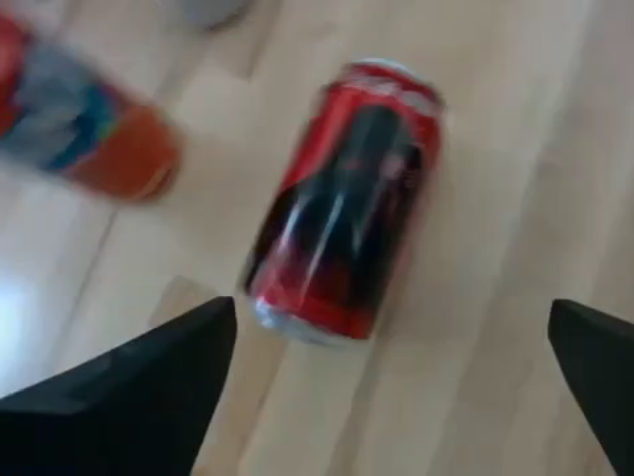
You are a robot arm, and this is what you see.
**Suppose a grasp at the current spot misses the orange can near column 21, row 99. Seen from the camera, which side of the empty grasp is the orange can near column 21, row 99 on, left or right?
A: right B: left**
B

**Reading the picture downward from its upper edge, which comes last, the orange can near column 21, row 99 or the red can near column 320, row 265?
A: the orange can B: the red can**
B

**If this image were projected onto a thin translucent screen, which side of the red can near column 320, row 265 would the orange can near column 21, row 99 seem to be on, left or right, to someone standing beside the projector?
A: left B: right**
A

